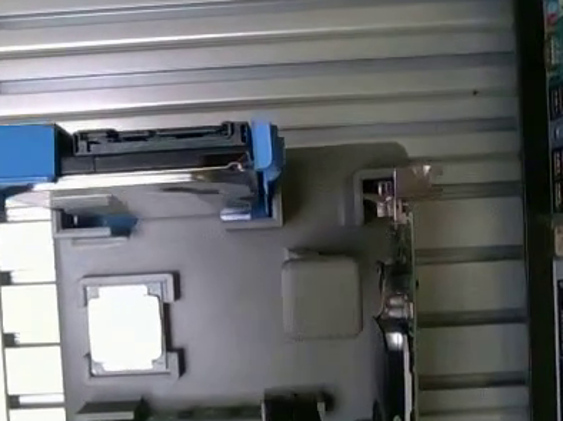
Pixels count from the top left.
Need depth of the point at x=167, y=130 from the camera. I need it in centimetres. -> approx. 19.4 centimetres
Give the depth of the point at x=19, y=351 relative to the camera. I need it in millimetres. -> approx. 339 millimetres
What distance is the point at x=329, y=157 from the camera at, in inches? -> approx. 13.5 inches
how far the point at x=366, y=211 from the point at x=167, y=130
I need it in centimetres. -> approx. 14.4 centimetres
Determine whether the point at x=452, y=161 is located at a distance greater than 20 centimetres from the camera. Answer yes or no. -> yes
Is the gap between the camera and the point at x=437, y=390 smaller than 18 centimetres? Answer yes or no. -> no
